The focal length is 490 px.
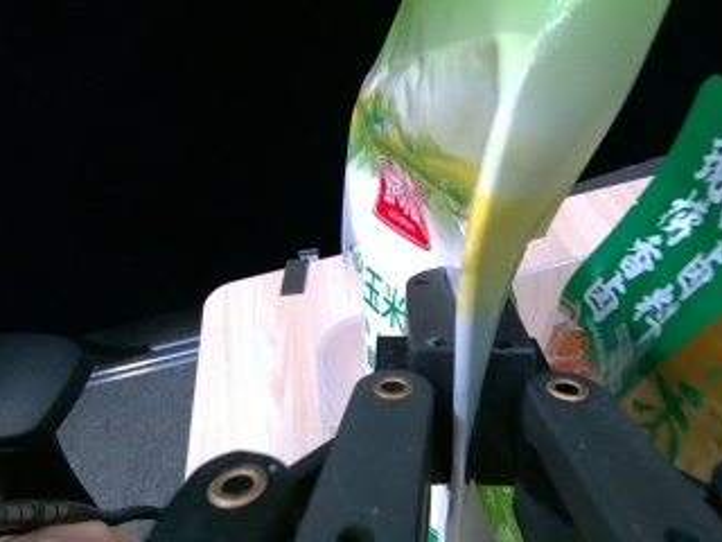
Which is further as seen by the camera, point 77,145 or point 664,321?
point 77,145

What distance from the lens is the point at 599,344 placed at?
0.235 metres

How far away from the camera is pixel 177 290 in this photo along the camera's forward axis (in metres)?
1.137

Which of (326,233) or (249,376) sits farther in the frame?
(326,233)

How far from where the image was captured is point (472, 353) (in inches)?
2.92

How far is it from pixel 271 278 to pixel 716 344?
378mm

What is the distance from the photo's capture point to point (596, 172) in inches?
46.22

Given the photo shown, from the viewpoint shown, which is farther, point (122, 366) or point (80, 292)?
point (122, 366)

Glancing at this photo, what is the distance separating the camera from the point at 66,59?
802 millimetres

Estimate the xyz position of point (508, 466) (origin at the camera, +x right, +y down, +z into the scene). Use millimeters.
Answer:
(24, 32, 78)

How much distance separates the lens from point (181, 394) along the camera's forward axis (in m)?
1.224

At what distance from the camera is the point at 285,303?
0.448 metres

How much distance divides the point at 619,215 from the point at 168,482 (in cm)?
103.2

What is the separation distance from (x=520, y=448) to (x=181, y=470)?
1158 mm

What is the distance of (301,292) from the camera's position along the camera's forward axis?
453 millimetres

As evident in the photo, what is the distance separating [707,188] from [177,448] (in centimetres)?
116.4

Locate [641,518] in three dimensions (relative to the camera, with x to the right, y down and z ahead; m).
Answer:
(0.027, 0.024, 0.045)
